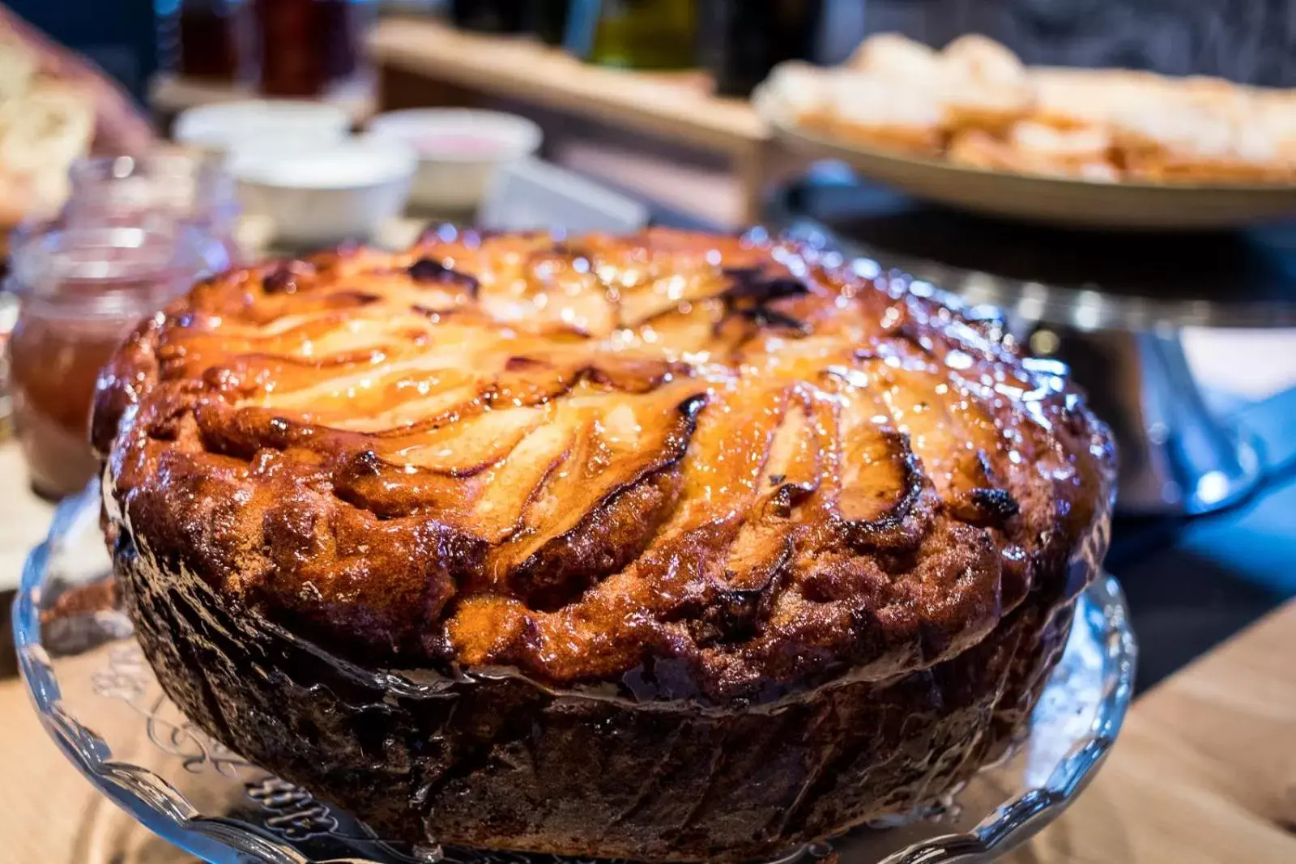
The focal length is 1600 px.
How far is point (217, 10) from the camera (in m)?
1.00
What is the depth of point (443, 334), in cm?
44.3
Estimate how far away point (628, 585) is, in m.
0.39
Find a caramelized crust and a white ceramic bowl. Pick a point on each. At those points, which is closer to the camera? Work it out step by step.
Caramelized crust: pixel (599, 464), depth ≈ 40.6 cm
White ceramic bowl: pixel (326, 188), depth ≈ 68.6 cm
Depths: 40.6 < 68.6
Closer to the camera: caramelized crust
